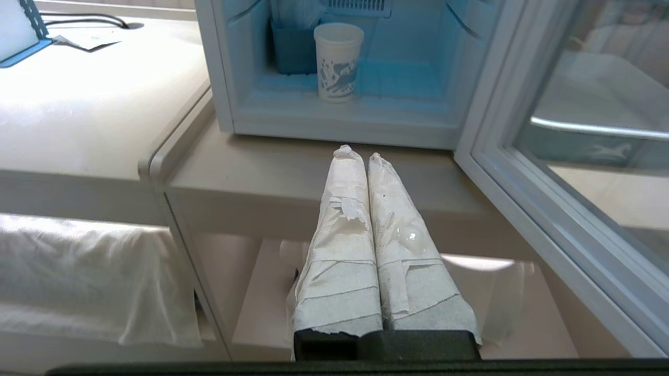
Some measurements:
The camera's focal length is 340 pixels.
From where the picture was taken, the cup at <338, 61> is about 46.6 centimeters away.
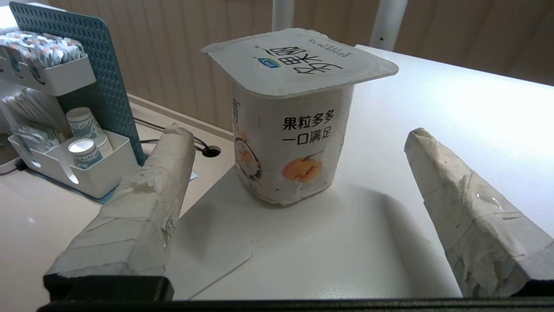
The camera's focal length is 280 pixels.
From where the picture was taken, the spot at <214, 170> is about 83.1 centimeters away.
